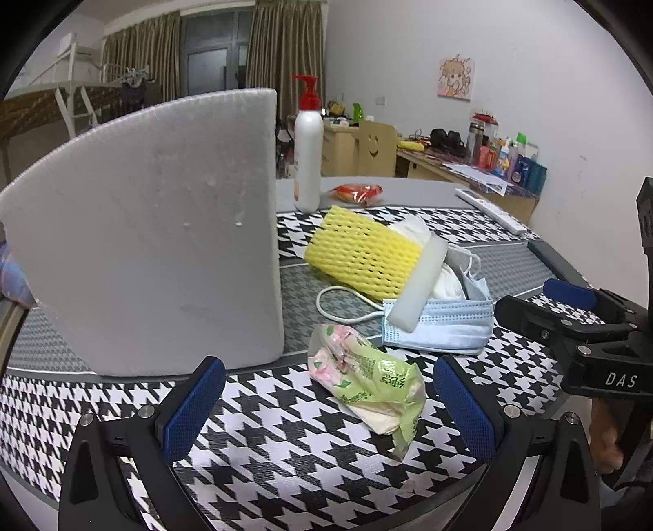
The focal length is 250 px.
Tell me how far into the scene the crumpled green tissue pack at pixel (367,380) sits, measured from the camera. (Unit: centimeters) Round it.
13

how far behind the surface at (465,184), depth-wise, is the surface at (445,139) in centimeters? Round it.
42

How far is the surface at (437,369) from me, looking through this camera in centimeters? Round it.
10

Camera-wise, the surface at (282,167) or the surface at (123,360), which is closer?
surface at (123,360)

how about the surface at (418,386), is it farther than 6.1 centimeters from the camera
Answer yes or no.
yes

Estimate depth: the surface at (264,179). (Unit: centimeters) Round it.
9

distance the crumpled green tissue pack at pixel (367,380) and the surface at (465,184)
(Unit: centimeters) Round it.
77

